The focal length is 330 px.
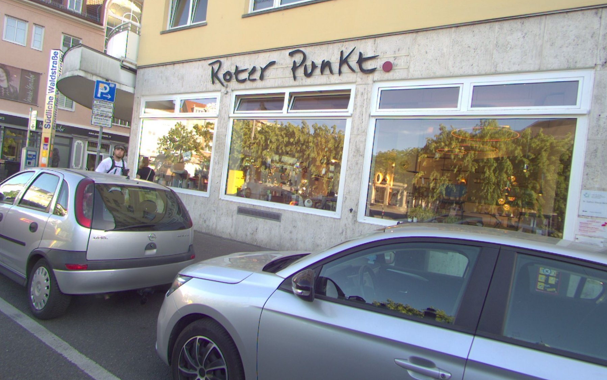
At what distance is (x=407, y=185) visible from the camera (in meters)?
11.3

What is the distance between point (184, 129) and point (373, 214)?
744 cm

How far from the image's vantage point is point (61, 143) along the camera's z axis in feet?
77.1

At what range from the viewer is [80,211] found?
318 centimetres

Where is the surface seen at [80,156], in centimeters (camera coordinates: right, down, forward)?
(-1611, -234, 2397)

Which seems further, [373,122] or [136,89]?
[136,89]

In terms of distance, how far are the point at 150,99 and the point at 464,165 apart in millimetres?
12934

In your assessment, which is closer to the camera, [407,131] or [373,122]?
[373,122]

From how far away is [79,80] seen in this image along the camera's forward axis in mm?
9412

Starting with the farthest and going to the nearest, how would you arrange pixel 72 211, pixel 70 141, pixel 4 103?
pixel 70 141 → pixel 4 103 → pixel 72 211

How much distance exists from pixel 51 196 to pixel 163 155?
25.9 feet

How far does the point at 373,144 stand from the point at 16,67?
1021 inches

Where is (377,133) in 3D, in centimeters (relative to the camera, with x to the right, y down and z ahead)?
(150, -109, 676)

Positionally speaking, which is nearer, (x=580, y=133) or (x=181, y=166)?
(x=580, y=133)

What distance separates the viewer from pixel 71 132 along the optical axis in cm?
2349

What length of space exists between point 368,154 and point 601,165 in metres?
3.40

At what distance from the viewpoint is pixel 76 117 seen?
23.7 metres

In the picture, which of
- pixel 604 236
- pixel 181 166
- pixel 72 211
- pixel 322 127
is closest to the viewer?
pixel 72 211

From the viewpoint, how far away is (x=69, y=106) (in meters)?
23.6

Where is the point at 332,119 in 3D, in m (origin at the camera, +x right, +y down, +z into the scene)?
(0.59, -1.38, 6.82)

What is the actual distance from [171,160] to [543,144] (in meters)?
11.1

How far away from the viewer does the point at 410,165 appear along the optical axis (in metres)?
11.3

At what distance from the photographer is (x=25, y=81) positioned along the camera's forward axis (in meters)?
21.8
